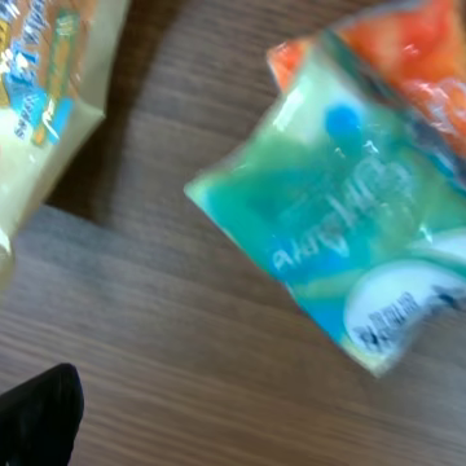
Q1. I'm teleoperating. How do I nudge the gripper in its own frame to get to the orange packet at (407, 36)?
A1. 3.2 cm right, 7.2 cm up, 5.0 cm forward

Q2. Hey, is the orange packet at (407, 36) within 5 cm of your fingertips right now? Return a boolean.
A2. false

